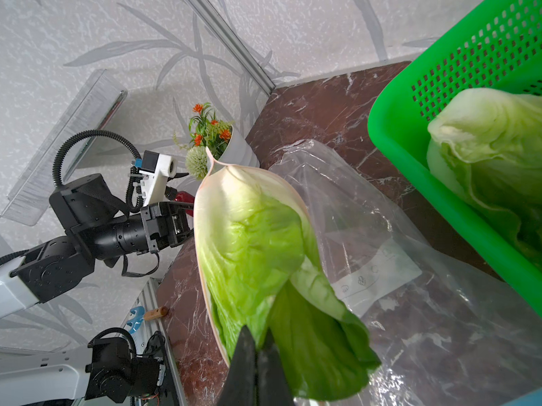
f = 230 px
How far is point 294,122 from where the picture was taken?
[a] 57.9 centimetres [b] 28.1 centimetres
[a]

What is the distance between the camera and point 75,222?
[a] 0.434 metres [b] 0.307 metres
[b]

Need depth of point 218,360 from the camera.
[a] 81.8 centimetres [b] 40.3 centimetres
[b]

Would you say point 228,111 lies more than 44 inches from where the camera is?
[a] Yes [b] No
[b]

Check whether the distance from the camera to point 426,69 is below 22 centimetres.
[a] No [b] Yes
[a]

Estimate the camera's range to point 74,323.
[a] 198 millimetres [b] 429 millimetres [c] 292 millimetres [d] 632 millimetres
[d]

